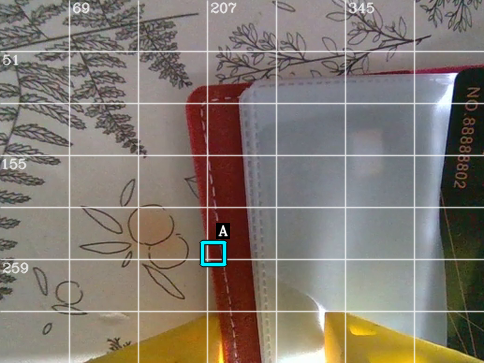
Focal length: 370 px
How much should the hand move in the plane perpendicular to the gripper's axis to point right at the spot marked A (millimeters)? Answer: Left 15mm, up 23mm
